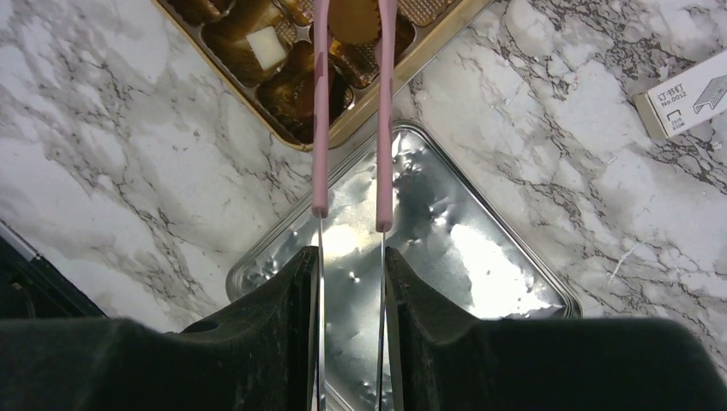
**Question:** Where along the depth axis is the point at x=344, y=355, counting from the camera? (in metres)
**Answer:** Depth: 0.276 metres.

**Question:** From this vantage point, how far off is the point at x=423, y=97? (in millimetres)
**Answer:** 241 millimetres, roughly.

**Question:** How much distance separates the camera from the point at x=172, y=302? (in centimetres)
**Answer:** Somewhere near 29.1 centimetres.

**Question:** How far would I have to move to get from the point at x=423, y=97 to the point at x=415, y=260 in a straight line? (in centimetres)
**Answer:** Roughly 10.9 centimetres in a straight line.

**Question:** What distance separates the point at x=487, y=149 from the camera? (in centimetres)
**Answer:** About 24.1 centimetres.

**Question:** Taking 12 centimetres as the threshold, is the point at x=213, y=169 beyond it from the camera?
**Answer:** Yes.

